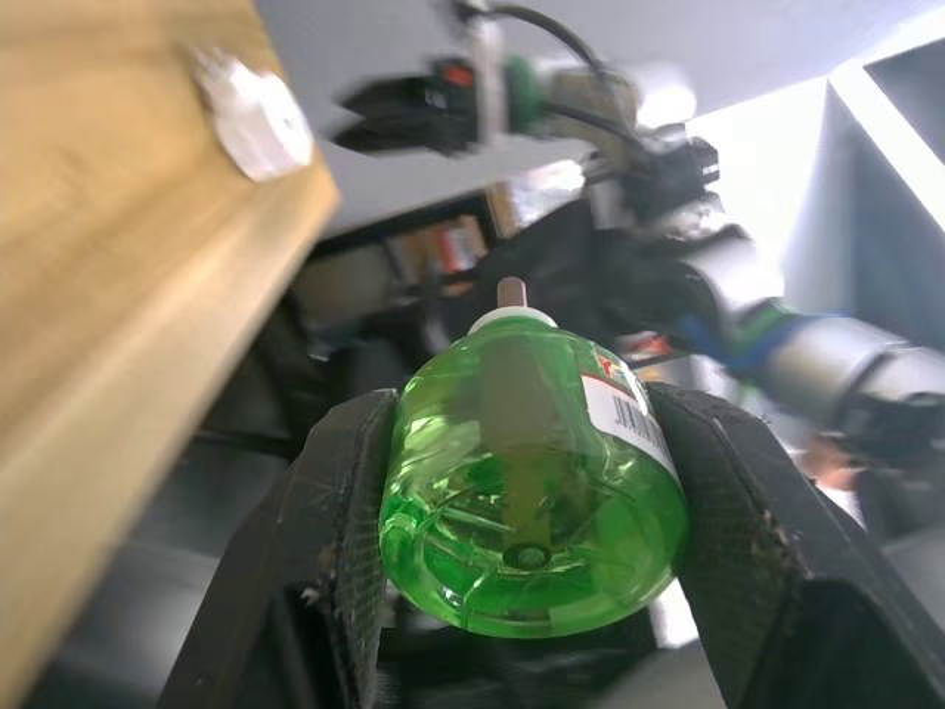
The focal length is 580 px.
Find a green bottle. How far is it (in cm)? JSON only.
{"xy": [533, 510], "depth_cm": 7.4}
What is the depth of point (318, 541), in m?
0.061
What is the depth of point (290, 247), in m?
0.402
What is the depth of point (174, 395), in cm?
26.1
